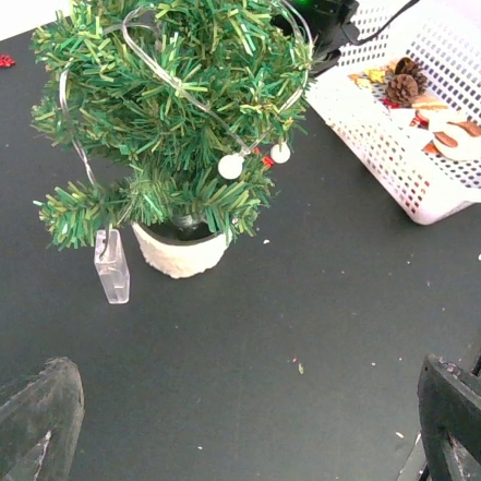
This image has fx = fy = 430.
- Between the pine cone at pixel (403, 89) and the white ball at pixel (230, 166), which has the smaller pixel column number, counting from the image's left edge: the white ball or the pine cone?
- The white ball
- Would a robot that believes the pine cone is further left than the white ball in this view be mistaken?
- Yes
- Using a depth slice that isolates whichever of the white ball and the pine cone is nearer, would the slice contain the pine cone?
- No
